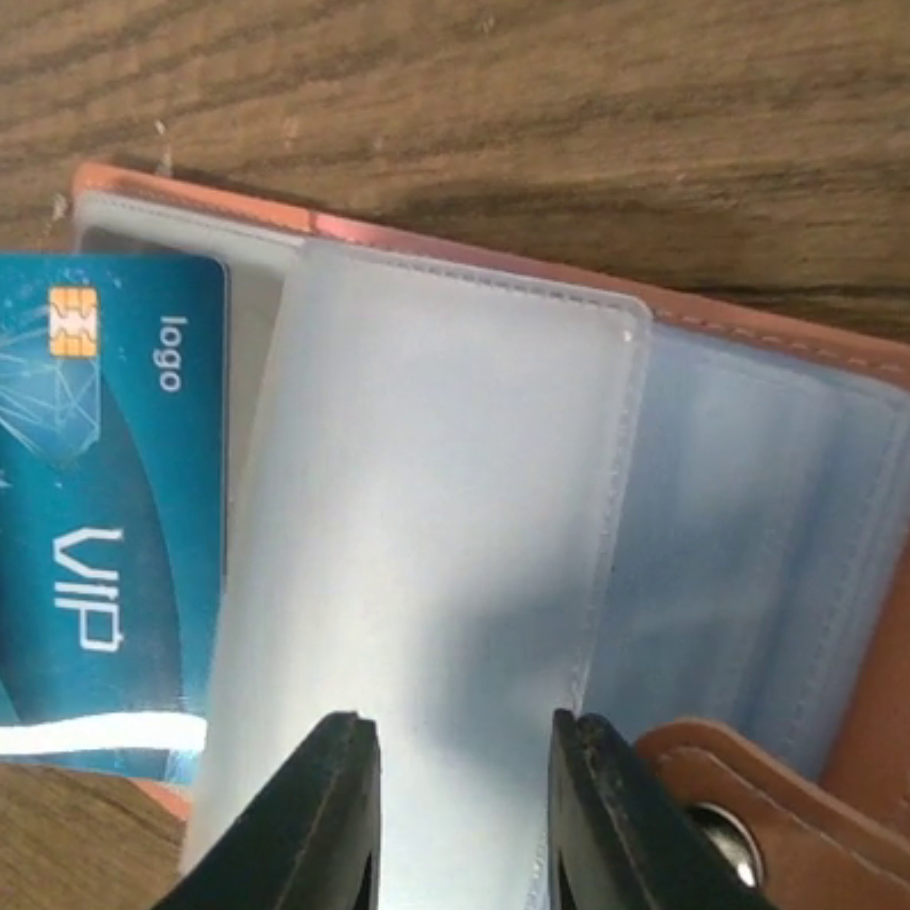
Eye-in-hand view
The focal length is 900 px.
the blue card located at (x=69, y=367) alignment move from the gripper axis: Left: 0.06 m / up: 0.02 m
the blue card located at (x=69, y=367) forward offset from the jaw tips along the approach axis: 0.06 m
